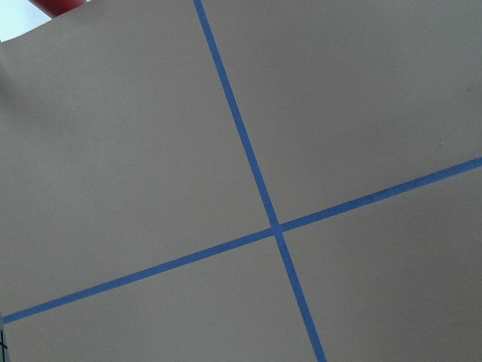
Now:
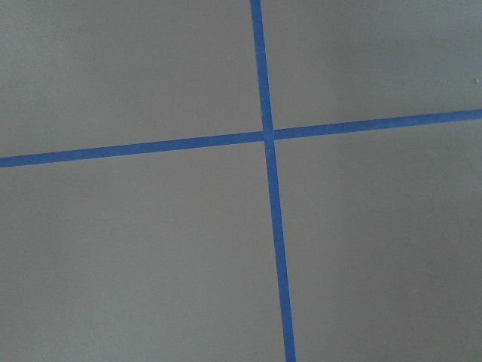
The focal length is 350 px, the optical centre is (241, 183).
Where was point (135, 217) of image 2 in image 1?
[187, 319]
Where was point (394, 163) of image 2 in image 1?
[388, 230]
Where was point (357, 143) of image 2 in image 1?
[351, 220]
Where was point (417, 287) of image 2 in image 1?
[442, 338]
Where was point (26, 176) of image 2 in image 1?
[101, 301]
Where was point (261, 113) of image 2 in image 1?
[267, 213]
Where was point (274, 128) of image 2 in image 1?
[280, 223]
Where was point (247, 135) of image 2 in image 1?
[259, 233]
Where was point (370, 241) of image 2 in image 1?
[387, 303]
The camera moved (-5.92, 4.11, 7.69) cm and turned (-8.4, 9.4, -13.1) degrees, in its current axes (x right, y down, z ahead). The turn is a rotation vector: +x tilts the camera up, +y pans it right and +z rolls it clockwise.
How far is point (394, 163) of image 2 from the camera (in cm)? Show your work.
In image 1: (388, 230)
Lens distortion: small
Without the rotation = (388, 230) rotated by (8.4, -9.4, 13.1) degrees = (315, 201)
Shift in x = 315 − 394 = -79 px
Pixels from centre = 315 − 241 = 74 px
Depth = (focal length × move right − pixels from centre × move ahead) ÷ shift = (350 × (-5.92) − 74 × 7.69) ÷ (-79) = (-2072 − 569.06) ÷ (-79) = -2641.06 ÷ (-79) = 33.4 cm
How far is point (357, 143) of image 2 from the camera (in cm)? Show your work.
In image 1: (351, 220)
Lens distortion: small
Without the rotation = (351, 220) rotated by (8.4, -9.4, 13.1) degrees = (285, 185)
Shift in x = 285 − 357 = -72 px
Pixels from centre = 285 − 241 = 44 px
Depth = (focal length × move right − pixels from centre × move ahead) ÷ shift = (350 × (-5.92) − 44 × 7.69) ÷ (-72) = (-2072 − 338.36) ÷ (-72) = -2410.36 ÷ (-72) = 33.5 cm
